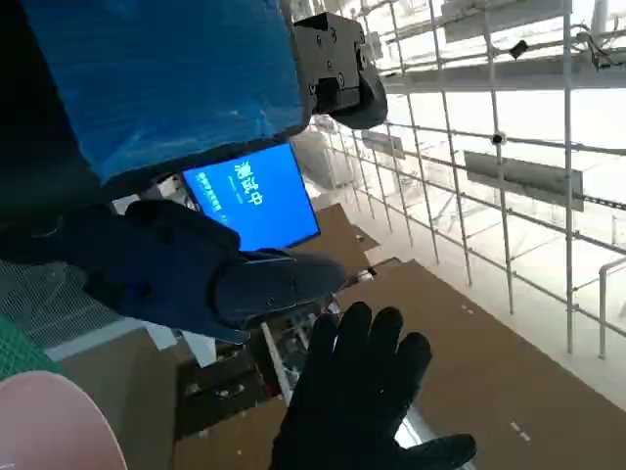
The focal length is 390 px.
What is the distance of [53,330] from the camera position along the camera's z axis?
1198 millimetres

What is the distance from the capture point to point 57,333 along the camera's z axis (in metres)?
1.198

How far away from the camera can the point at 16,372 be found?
15.31 inches

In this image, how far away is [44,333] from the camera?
46.99 inches

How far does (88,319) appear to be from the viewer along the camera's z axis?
1.216 m
